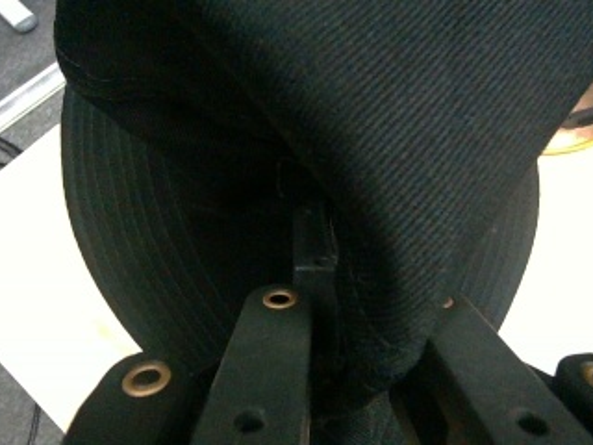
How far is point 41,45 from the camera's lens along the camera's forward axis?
4.061 feet

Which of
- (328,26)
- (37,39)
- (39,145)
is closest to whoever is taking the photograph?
(328,26)

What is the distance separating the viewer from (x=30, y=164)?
0.436m

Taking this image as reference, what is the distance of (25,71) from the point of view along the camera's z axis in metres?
1.202

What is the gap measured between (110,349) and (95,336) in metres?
0.020

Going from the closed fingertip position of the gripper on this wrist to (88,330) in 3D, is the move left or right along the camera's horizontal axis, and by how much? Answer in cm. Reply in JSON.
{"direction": "left", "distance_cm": 20.7}

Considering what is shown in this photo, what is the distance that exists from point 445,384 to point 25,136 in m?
1.373

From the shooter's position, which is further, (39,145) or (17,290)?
(39,145)

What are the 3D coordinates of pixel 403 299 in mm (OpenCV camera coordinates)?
(16, 11, 59)

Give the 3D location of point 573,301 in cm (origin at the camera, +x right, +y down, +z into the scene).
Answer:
(27.9, 7.9, 40.1)

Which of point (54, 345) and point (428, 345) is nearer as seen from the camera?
point (428, 345)

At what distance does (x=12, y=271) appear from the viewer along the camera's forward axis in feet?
1.298

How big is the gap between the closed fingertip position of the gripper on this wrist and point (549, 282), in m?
0.388

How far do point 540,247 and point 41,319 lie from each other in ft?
1.652

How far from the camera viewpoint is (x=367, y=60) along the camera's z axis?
5.2 centimetres

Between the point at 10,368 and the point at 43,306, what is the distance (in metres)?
0.060

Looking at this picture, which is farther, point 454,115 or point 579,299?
point 579,299

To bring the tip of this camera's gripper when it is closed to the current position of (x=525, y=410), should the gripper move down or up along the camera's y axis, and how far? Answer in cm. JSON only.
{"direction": "down", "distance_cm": 1.8}

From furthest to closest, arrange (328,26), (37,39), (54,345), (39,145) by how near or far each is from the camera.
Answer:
(37,39)
(39,145)
(54,345)
(328,26)

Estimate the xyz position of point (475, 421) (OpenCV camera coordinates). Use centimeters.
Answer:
(2.4, 2.7, 5.3)

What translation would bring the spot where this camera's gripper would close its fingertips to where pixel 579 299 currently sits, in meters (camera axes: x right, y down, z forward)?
(0.276, 0.070, 0.289)

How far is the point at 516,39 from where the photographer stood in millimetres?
54

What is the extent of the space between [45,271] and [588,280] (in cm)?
54.9

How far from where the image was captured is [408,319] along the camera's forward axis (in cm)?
6.1

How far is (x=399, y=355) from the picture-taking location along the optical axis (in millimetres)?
65

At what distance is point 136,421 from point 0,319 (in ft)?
1.391

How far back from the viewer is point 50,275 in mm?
395
